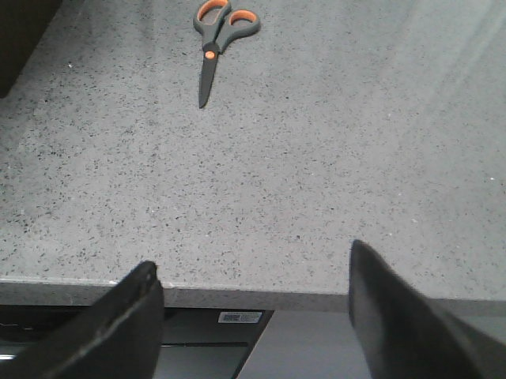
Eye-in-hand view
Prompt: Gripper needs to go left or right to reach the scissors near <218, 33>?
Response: left

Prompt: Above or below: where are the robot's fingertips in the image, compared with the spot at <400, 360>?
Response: above

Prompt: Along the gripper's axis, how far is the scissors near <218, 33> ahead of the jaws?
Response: around 0.40 meters

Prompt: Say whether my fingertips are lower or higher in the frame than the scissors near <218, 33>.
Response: lower

